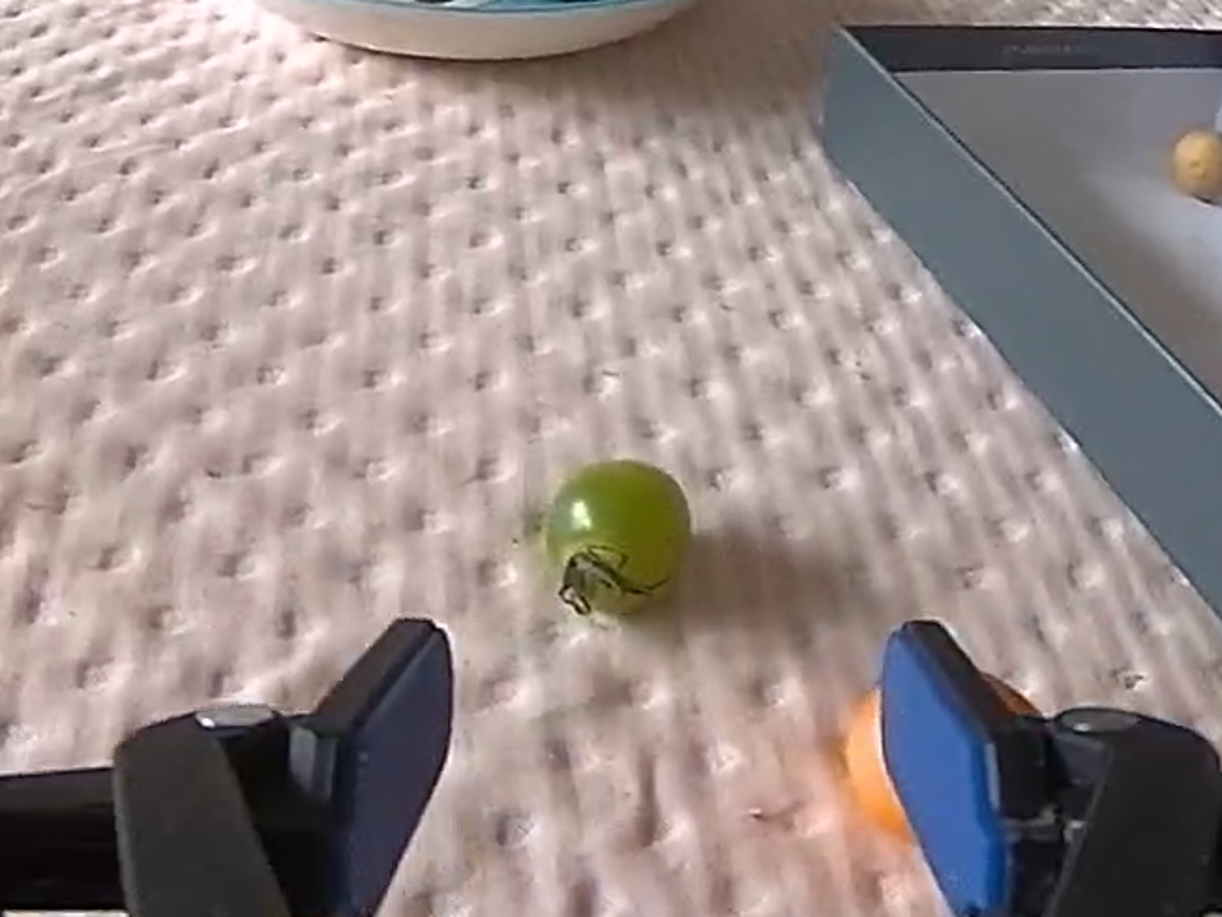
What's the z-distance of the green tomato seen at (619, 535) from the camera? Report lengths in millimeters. around 259 millimeters
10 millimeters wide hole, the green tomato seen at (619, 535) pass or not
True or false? false
